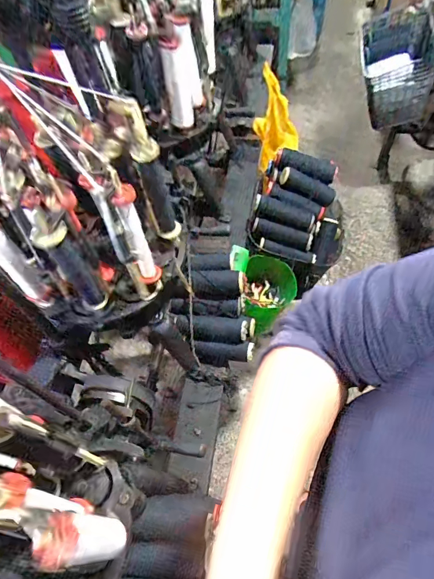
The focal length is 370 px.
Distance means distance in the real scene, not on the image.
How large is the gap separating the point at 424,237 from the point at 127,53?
1450 mm

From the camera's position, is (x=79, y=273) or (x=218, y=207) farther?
(x=218, y=207)

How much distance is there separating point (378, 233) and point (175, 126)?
46.61 inches

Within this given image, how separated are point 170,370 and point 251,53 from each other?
991 mm

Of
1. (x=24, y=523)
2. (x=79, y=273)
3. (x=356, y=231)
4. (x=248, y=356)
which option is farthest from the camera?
(x=356, y=231)

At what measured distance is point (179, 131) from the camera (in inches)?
37.00

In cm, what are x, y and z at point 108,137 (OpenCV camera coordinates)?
(-15.4, -19.9, 63.1)

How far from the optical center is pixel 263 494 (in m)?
0.27

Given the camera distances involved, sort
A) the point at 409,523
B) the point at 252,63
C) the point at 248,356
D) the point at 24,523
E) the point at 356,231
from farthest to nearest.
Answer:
the point at 356,231, the point at 252,63, the point at 248,356, the point at 24,523, the point at 409,523

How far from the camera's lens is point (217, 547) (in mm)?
248

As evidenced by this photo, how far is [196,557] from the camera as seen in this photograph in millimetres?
488

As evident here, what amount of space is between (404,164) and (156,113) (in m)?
1.45

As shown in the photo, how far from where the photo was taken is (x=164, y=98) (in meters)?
0.89

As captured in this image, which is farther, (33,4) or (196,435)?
(196,435)

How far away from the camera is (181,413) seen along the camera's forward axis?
744mm

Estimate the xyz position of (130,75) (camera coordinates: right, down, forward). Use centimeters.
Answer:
(-16.8, -39.7, 90.4)

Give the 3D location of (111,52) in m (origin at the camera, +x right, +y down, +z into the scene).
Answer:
(-0.194, -0.420, 0.873)

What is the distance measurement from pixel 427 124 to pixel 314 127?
0.56 meters

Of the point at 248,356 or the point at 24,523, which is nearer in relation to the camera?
the point at 24,523

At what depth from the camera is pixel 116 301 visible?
69.4cm

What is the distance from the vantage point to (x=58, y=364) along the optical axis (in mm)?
658

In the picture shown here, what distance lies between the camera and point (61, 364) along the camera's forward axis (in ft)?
2.17

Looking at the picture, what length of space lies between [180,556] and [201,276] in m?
0.52
